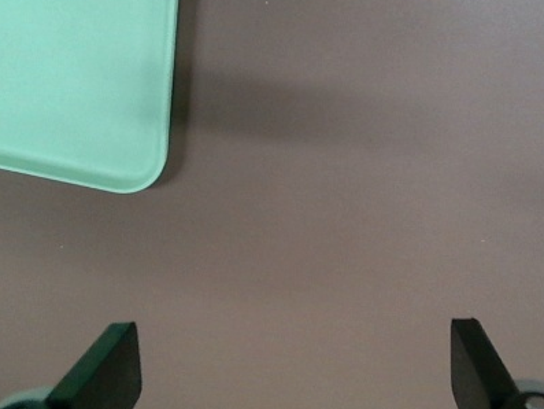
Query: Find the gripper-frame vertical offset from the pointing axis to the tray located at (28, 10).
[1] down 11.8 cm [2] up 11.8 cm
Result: 2
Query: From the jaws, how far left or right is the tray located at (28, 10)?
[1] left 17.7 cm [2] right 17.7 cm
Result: 1
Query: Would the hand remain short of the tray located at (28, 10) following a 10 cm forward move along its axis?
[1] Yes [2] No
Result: 1
